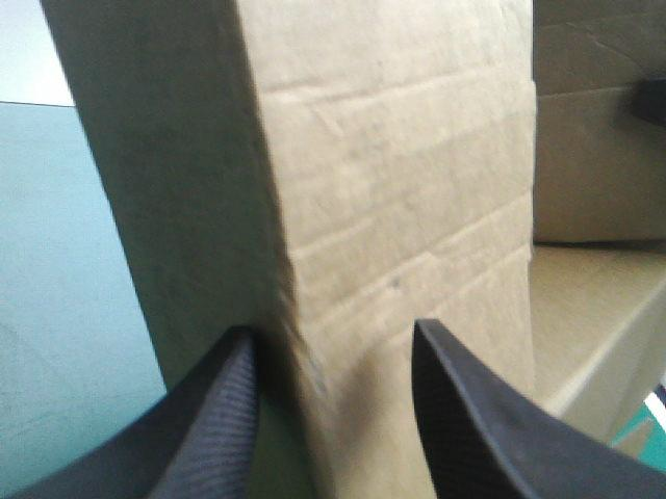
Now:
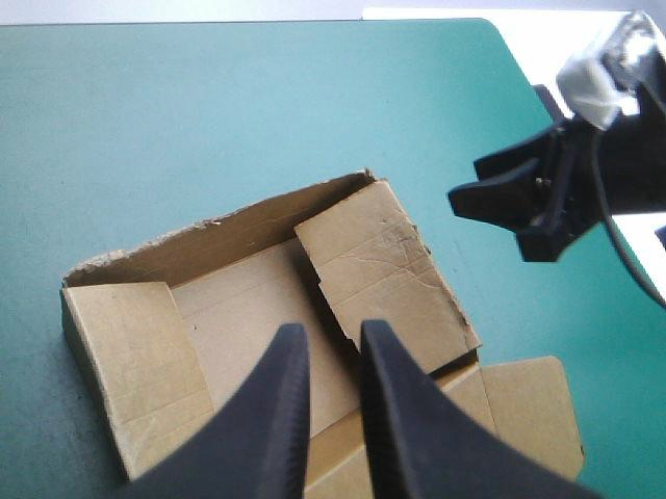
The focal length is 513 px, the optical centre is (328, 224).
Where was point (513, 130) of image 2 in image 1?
hidden
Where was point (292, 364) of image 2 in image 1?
on the gripper
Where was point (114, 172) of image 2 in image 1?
hidden
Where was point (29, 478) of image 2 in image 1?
out of view
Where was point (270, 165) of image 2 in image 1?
hidden
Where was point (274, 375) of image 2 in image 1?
on the gripper
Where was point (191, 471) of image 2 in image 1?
on the gripper
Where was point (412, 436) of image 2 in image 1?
on the gripper
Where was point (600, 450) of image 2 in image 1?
out of view
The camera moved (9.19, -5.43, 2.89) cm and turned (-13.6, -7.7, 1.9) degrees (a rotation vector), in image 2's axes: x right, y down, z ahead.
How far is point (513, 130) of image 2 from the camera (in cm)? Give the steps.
Same point in image 1: hidden, so can't triangulate
Estimated depth ≈ 78.7 cm
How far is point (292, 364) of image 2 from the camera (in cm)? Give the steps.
Same point in image 1: it moves with the camera, so can't triangulate
Estimated depth ≈ 9.5 cm
